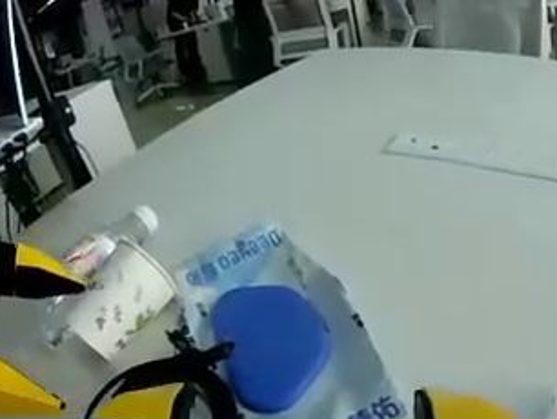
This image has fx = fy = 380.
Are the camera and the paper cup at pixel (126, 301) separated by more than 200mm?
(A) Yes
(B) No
(A)

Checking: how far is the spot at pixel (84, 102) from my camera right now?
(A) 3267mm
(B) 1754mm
(B)

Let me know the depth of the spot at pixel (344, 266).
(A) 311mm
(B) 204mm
(A)

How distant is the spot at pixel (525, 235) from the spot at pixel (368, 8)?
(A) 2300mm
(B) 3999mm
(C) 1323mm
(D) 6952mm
(B)

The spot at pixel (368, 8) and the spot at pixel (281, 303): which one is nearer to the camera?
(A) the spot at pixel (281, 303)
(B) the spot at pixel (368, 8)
(A)

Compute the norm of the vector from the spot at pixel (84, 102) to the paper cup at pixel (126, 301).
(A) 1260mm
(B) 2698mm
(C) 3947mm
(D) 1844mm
(D)

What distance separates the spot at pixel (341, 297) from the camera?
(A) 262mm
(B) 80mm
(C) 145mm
(A)

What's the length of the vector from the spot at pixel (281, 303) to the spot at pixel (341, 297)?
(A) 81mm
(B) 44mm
(B)

